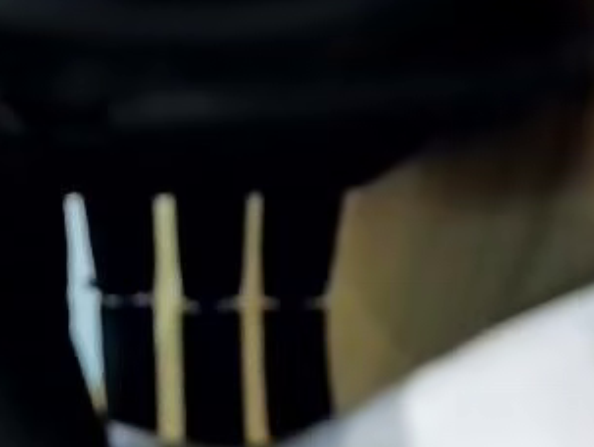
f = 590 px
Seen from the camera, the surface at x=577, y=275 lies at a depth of 11.6 cm.
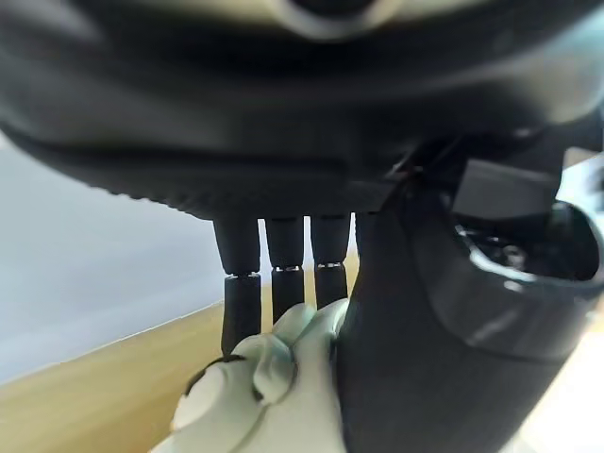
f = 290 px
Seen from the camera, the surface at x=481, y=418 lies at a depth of 6.6 cm.
